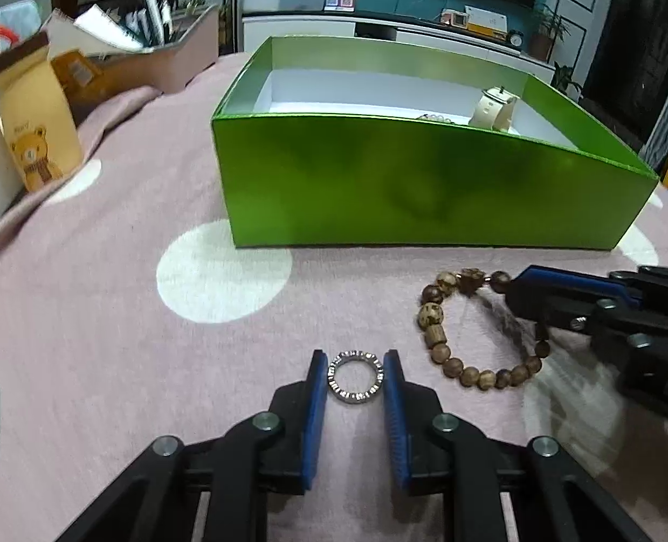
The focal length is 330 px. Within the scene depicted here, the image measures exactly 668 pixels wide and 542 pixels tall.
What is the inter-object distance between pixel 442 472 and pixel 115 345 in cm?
14.3

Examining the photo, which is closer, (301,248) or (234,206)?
(234,206)

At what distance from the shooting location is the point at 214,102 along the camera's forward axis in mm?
305

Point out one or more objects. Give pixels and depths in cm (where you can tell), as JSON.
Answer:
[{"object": "green box", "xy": [408, 198], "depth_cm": 15.1}, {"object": "bear-print paper bag", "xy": [36, 128]}, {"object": "brown wooden bead bracelet", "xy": [435, 318]}, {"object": "small silver ring", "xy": [355, 384]}]

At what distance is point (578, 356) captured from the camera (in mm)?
136

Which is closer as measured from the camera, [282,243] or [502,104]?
[282,243]

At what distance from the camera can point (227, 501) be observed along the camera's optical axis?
0.163 feet

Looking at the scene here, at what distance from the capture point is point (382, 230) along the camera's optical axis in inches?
6.57

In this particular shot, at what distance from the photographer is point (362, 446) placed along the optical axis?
110mm

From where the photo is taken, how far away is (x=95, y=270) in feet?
0.50

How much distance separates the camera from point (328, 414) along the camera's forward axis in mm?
118

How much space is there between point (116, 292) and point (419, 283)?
0.16m

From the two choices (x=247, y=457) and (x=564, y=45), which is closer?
(x=247, y=457)

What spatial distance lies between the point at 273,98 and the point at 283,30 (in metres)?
1.57

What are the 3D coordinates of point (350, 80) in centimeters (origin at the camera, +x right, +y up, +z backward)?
(1.4, 18.4, -28.1)

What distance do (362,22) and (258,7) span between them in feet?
1.89

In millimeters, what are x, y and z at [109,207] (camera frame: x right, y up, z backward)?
(-156, 44, -189)

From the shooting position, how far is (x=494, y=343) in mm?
140
